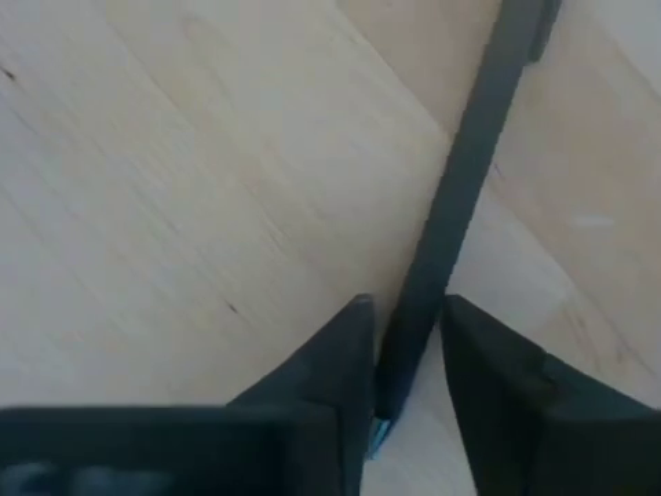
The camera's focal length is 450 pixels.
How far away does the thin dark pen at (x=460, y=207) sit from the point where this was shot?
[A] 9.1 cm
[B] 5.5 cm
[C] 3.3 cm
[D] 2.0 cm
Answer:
[A] 9.1 cm
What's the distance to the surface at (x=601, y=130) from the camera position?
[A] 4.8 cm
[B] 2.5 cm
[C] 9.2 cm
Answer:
[C] 9.2 cm
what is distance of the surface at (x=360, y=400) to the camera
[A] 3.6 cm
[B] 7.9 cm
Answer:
[B] 7.9 cm
